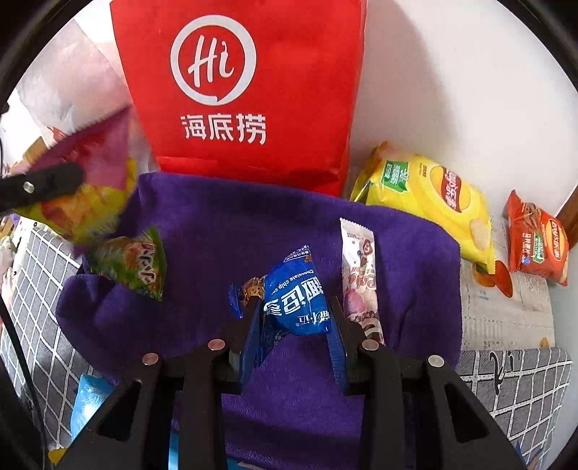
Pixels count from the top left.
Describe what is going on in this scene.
A black gripper reaches over a dark purple container, with a shiny blue and white packet at its fingertips. Other colourful packets lie in and around the container, and a large red bag stands behind it. A patterned grey cloth is visible on the surface around it.
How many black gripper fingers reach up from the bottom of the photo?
Two fingers.
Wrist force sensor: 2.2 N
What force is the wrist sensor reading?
The wrist force sensor reads 2.2 N.
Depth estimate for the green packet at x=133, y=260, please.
The picture puts the green packet at x=133, y=260 at a depth of 14.9 cm.
